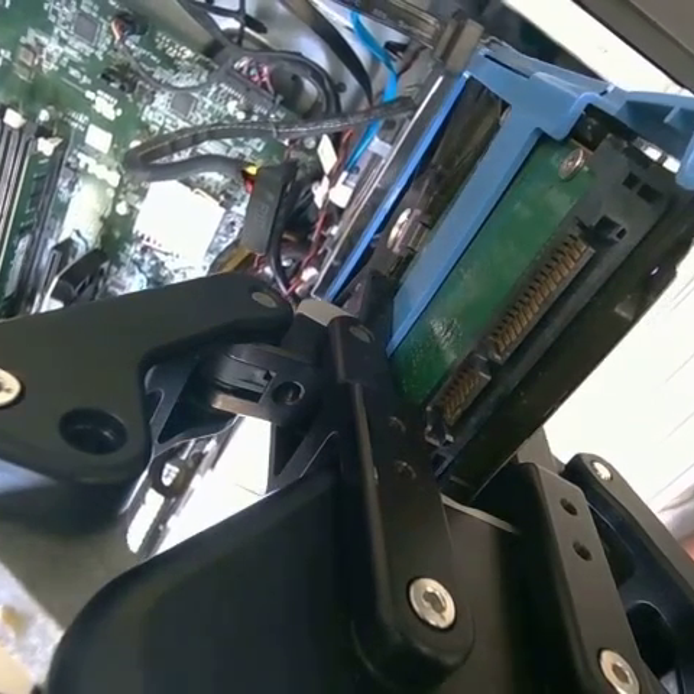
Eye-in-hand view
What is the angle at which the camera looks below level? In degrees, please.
57 deg.
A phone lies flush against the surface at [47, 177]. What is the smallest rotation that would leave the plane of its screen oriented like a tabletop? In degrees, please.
67 deg.
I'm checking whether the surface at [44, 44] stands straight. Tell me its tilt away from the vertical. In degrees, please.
86 deg.
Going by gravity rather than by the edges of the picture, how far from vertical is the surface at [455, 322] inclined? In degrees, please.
11 deg.
